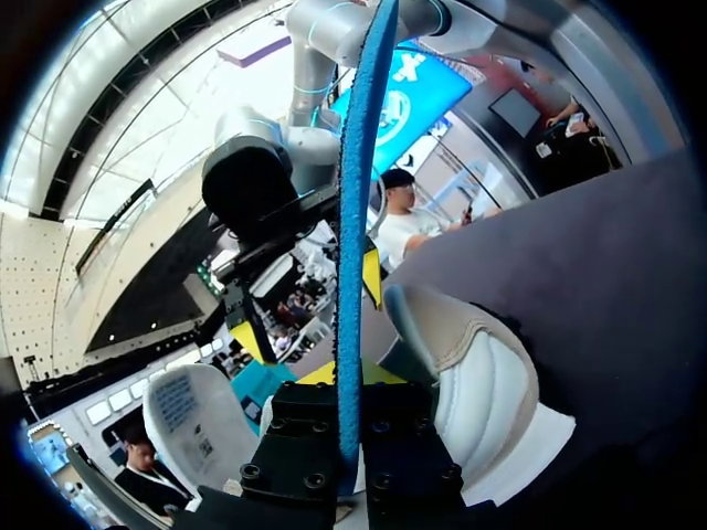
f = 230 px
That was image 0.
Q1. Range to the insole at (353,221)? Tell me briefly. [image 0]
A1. Around 6.0 cm.

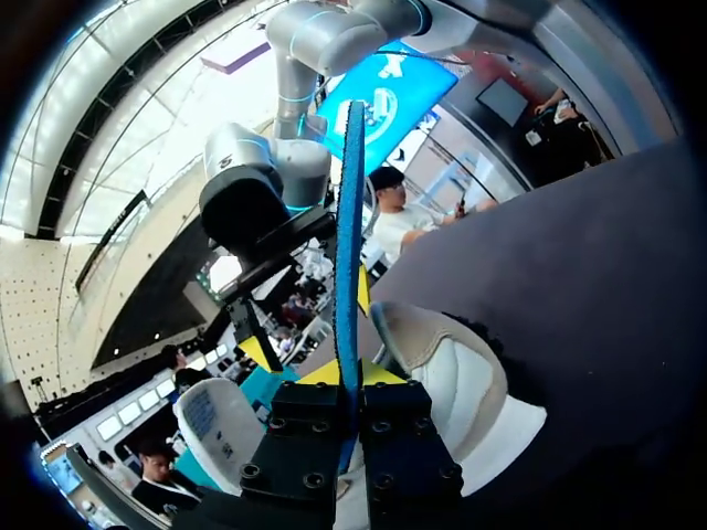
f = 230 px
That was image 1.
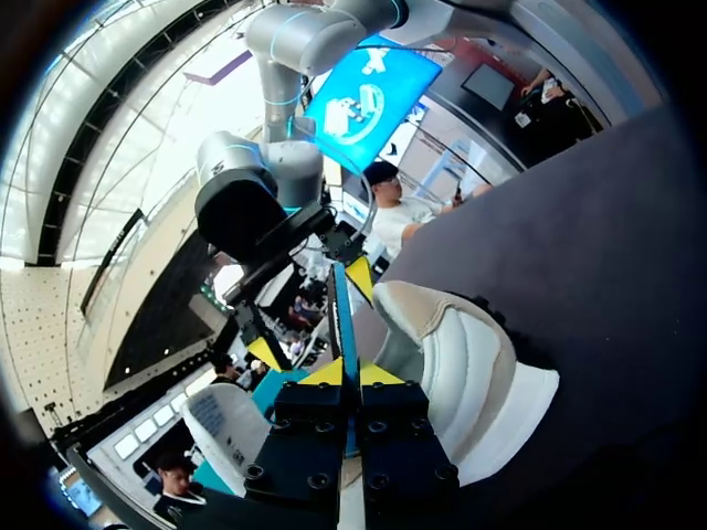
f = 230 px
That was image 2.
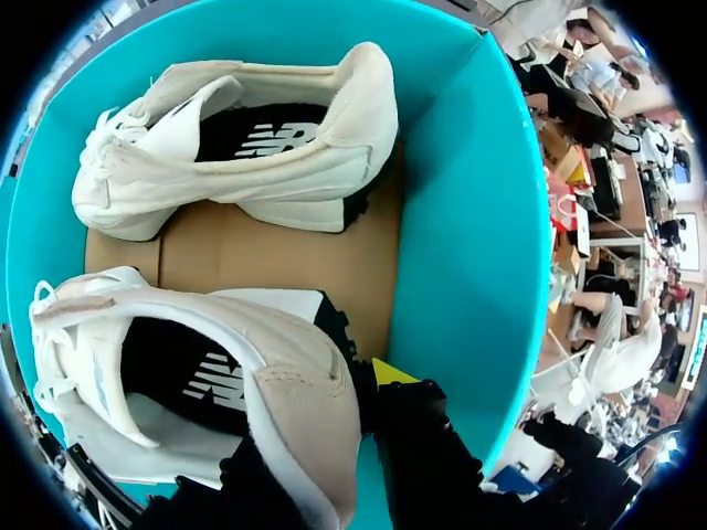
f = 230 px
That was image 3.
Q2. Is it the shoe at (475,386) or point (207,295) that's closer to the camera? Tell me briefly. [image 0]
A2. It's the shoe at (475,386).

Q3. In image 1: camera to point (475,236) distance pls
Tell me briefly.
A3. I'd estimate 39.7 cm.

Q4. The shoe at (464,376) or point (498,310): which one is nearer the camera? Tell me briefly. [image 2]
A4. The shoe at (464,376), it seems.

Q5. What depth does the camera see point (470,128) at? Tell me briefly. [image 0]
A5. The camera is 133.5 cm from point (470,128).

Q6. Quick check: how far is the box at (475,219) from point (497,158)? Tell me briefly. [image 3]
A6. It comes to 3.1 cm.

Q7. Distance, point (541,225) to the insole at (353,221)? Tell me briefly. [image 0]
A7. I'd say 31.5 cm.

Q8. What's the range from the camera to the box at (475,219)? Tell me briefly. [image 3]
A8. Estimated at 9.6 cm.

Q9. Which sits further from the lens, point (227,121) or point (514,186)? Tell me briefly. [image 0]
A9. Point (514,186) is the more distant one.

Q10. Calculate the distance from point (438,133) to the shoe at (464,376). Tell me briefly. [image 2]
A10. Somewhere around 323.4 cm.

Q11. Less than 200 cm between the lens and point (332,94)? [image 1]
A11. yep

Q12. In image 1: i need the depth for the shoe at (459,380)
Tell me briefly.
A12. Maybe 8.9 cm.

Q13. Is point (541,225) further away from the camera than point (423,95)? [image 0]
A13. nope

